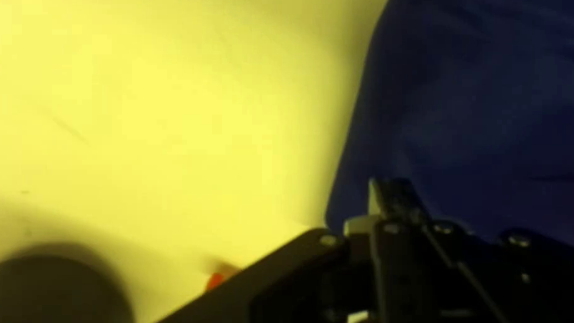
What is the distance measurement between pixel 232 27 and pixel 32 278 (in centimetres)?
20.1

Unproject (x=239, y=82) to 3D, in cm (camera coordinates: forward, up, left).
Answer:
(27.0, 4.6, 2.8)

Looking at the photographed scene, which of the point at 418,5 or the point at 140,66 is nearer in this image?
the point at 418,5

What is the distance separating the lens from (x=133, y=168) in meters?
0.288

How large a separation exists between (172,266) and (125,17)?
0.166m

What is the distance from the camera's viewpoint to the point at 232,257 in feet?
1.052

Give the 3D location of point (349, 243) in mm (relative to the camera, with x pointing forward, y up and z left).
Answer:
(127, -23, -17)

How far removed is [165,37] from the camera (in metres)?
0.256

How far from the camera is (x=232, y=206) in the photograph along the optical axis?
0.304 m

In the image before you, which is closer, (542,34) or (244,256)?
(542,34)

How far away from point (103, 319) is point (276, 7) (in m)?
0.224

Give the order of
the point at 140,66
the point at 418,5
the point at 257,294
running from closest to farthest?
the point at 257,294 < the point at 418,5 < the point at 140,66

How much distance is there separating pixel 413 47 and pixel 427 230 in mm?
135

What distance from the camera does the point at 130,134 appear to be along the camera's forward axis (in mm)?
279

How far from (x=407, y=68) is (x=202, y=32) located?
0.375ft

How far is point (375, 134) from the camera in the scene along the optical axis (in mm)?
254

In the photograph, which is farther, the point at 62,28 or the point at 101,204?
the point at 101,204

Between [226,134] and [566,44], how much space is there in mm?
196

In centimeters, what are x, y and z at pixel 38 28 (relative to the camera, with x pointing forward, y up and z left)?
(25.1, 7.2, 13.4)

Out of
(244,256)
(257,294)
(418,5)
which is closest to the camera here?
(257,294)

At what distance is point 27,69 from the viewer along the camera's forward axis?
0.853 feet

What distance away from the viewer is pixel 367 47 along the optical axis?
265mm

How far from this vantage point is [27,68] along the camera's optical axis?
26.0cm
